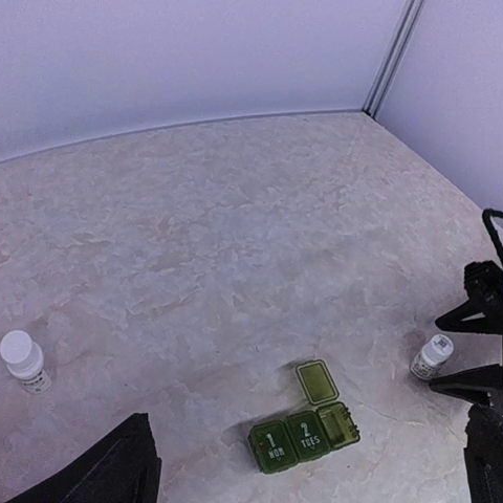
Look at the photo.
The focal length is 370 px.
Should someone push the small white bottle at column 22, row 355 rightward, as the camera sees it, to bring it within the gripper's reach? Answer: Yes.
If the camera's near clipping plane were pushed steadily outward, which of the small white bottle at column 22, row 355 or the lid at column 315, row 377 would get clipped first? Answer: The small white bottle.
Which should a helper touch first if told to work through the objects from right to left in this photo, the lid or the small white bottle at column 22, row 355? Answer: The lid.
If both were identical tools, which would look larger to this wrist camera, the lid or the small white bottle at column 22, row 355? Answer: The small white bottle.
